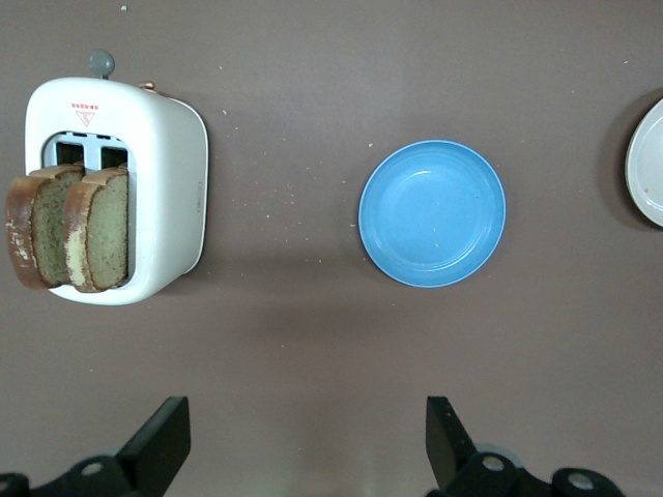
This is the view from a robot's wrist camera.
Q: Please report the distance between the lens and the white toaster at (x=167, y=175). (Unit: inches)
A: around 15.8 inches
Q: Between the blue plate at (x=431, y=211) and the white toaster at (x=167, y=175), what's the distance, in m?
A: around 0.337 metres
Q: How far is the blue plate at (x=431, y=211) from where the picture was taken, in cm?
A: around 55.2 centimetres
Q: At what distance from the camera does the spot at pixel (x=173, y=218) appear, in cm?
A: around 42.7 centimetres
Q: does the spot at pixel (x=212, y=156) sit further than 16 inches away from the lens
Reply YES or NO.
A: YES
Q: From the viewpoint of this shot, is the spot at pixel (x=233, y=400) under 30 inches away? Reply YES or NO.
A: YES
